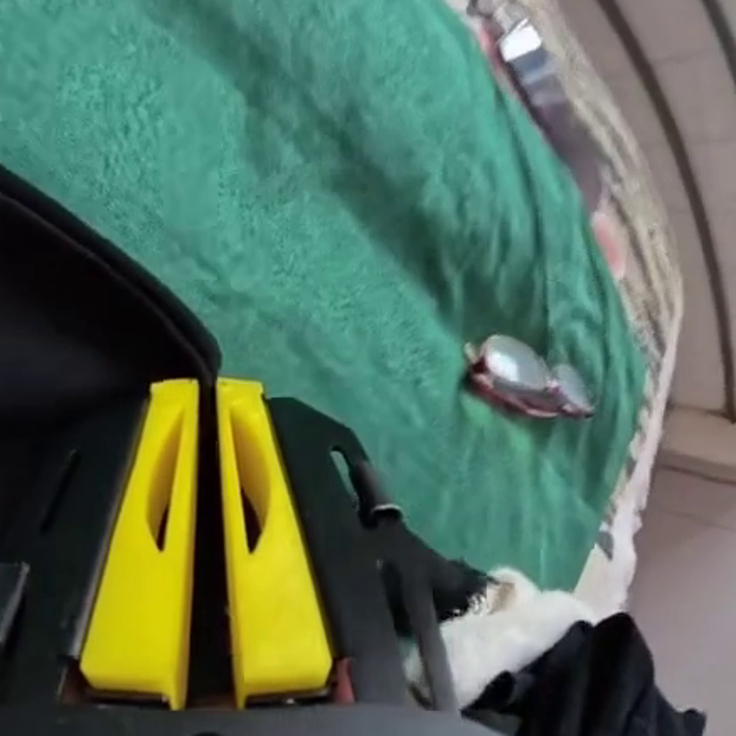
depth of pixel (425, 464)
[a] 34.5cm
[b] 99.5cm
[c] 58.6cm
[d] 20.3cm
[a]
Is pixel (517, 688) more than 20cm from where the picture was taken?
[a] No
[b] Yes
[b]
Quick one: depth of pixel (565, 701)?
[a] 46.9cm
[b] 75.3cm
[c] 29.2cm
[c]
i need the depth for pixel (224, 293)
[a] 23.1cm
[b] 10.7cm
[a]
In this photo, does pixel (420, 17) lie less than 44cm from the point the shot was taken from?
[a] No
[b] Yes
[b]
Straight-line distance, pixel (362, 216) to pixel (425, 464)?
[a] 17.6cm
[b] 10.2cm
[a]
